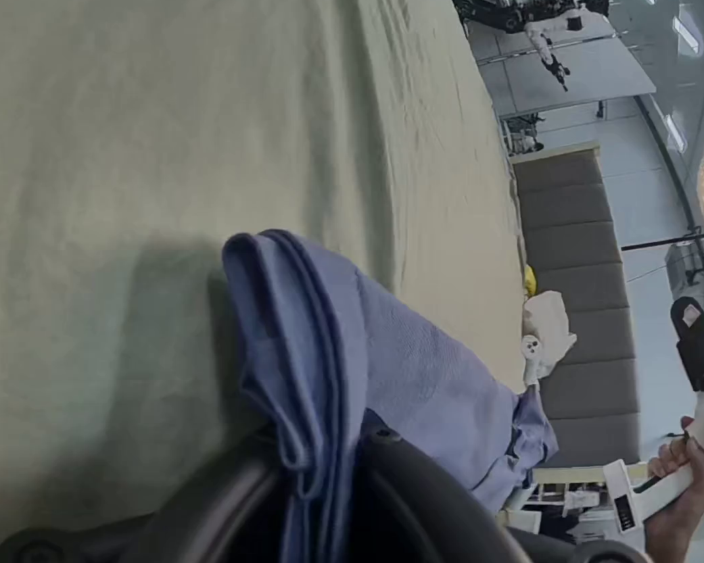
The range from the camera to pixel (320, 180) is 17.5 centimetres.
The distance from the camera to pixel (312, 461) is 8.5 centimetres.
Seen from the camera, pixel (316, 17) lies further off than pixel (286, 85) by about 2.8 centimetres.
Relative to the camera, pixel (276, 33) sits at a depth of 15.1 centimetres.
Seen from the camera, pixel (132, 65) lies at a depth of 8.8 centimetres.
